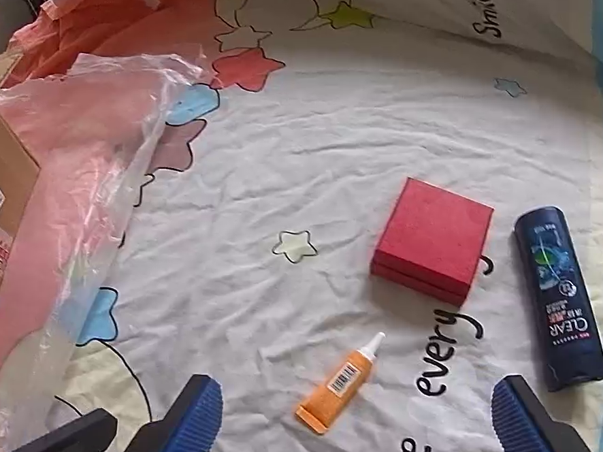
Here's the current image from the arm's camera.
Moving the red box @ [433, 241] toward the orange tube @ [341, 384]: is that a move to the left or to the right in this view?
=> left
Determine whether the orange tube @ [341, 384] is down or up from the red box @ [433, 241] in the image.
=> down
width of the red box @ [433, 241] less than 120 mm?
=> Yes.
In the displayed image, does the dark blue shampoo bottle @ [559, 299] lie down or up relative to the orange tube @ [341, 384]?
=> up
